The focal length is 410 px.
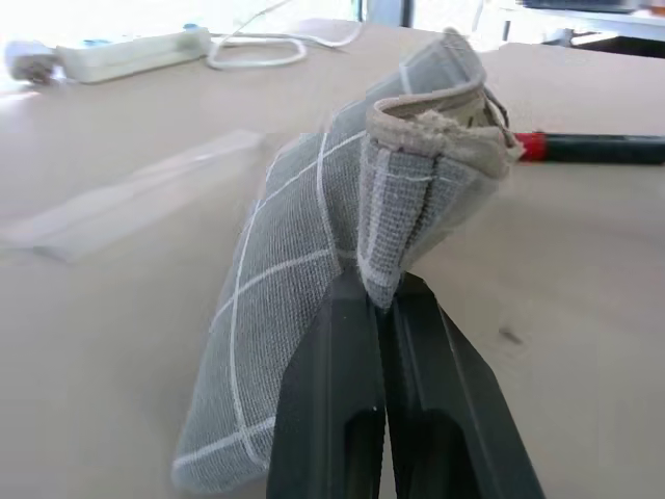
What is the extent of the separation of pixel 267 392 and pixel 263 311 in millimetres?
23

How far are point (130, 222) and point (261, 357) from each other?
0.493ft

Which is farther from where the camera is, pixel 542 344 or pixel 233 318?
pixel 542 344

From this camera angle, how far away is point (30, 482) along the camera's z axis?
108mm

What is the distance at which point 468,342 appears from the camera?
0.218 feet

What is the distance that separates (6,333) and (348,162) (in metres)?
0.144

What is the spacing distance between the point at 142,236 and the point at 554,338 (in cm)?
19.0

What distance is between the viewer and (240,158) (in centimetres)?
27.6

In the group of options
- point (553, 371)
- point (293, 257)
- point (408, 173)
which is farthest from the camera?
point (553, 371)

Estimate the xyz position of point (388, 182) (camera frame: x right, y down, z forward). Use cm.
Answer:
(0.8, -1.1, 6.5)

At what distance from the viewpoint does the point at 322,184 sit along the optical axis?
12.2 centimetres

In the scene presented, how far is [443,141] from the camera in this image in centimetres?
6.3

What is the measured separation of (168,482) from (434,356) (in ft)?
0.275

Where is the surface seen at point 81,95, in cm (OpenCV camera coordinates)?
(-25.6, -15.5, 40.8)

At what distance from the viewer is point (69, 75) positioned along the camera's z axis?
1.459ft

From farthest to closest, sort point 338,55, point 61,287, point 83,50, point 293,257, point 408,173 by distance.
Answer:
point 338,55
point 83,50
point 61,287
point 293,257
point 408,173

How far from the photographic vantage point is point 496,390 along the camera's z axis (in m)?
0.062

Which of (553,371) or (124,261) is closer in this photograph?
(553,371)

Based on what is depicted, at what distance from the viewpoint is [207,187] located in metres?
0.245

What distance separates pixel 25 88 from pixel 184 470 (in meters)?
0.480

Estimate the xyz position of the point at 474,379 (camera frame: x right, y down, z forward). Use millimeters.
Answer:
(21, 20, 62)

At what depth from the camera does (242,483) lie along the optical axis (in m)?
0.098

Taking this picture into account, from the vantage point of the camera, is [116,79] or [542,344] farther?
[116,79]
